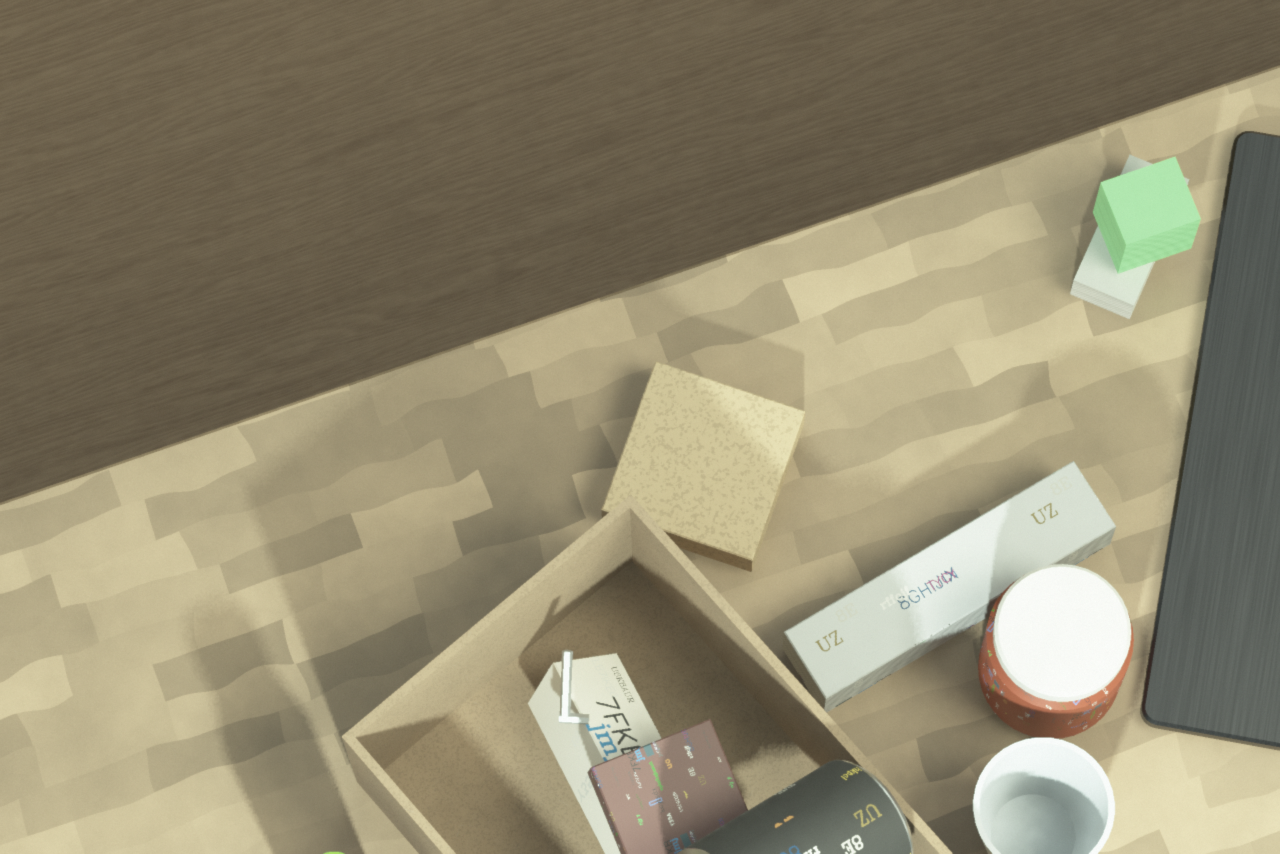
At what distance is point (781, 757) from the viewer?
2.596 m

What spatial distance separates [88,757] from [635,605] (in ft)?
1.023

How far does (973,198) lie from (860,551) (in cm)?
21.6

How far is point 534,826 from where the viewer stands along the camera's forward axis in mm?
2587

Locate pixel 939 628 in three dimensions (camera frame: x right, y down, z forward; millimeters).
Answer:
(163, 109, 2577)

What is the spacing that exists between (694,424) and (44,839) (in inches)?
16.64

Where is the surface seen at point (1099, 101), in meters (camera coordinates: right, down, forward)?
(0.357, -0.253, 3.681)

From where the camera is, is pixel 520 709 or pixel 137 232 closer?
pixel 520 709

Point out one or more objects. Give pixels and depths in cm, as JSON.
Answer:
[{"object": "box", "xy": [707, 463], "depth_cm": 261.6}, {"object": "jar", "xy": [1055, 651], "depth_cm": 251.1}]

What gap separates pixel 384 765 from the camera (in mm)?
2589

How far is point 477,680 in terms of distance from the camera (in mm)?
2586

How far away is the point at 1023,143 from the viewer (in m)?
3.672

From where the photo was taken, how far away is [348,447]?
8.692 ft

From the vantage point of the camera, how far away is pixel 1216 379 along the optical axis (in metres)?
2.643

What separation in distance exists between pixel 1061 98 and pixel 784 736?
118.8cm

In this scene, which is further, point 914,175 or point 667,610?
point 914,175

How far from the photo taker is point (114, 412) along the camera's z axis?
3.620 m

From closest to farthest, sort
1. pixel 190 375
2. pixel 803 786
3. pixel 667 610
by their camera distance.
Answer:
pixel 803 786
pixel 667 610
pixel 190 375
